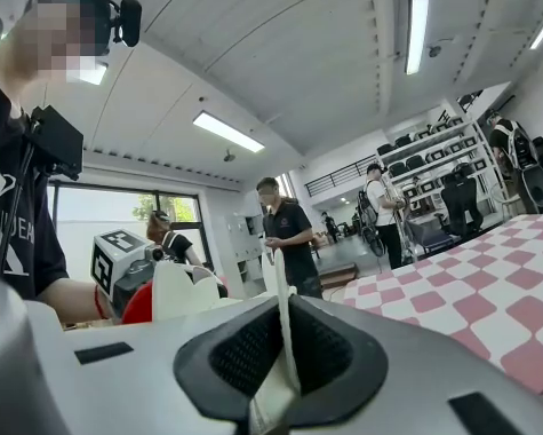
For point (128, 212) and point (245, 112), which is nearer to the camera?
point (245, 112)

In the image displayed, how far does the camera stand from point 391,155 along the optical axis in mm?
2375

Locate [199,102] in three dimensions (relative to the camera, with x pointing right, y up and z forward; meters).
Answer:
(-0.916, 1.406, 1.829)

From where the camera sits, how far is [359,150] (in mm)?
4332

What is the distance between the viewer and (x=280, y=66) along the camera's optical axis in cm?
162.0

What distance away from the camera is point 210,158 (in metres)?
3.145

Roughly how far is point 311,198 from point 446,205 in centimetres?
365.0

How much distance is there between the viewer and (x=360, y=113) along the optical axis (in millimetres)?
2826

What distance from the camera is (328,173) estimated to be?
4.770 meters

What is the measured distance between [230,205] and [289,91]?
286.4cm

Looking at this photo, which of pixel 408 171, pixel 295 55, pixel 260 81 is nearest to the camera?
pixel 295 55

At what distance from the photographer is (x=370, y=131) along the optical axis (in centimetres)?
307.3

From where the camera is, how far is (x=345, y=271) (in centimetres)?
309.2

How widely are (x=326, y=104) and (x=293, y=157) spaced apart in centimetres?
151.0

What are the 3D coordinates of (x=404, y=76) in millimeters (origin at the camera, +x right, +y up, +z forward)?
(2155, 2350, 1861)

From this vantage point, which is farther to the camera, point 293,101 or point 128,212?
point 128,212

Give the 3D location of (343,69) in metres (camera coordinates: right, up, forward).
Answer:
(0.936, 2.003, 1.755)

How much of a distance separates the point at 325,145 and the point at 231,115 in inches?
86.94

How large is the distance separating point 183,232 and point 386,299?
3547 mm

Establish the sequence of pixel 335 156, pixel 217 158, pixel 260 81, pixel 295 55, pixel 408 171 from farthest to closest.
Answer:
pixel 335 156 → pixel 217 158 → pixel 408 171 → pixel 260 81 → pixel 295 55

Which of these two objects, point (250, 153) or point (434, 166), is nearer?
point (434, 166)

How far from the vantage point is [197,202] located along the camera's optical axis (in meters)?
3.717

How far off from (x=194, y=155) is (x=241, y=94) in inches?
57.23
